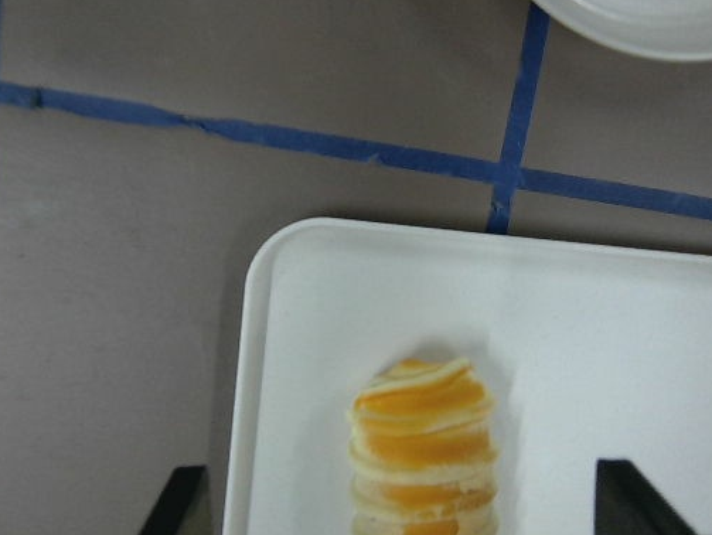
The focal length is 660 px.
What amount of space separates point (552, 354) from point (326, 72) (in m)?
0.17

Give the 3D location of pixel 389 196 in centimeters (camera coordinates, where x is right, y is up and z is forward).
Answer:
(1.6, 3.3, 30.0)

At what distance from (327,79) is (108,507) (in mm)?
230

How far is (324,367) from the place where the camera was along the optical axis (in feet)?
1.02

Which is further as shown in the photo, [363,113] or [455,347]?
[455,347]

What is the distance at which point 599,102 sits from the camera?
0.29 m

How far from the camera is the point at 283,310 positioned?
306 mm

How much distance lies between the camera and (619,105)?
0.971ft

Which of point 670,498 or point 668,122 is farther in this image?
point 670,498

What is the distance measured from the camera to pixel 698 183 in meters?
0.30

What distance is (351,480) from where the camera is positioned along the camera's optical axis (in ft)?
1.06

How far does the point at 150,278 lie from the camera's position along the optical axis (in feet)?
0.99

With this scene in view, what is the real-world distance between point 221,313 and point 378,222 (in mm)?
85

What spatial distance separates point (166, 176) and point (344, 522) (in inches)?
7.39

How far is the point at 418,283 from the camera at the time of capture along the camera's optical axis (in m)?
0.31

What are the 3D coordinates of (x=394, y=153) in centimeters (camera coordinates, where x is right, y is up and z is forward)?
(1.7, 5.2, 29.6)

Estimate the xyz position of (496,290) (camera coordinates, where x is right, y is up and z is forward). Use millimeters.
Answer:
(65, -11, 308)

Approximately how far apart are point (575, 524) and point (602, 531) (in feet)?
0.68

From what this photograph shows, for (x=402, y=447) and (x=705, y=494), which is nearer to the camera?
(x=402, y=447)

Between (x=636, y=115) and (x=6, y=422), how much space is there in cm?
32.6

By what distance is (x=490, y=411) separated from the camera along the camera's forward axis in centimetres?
32.0
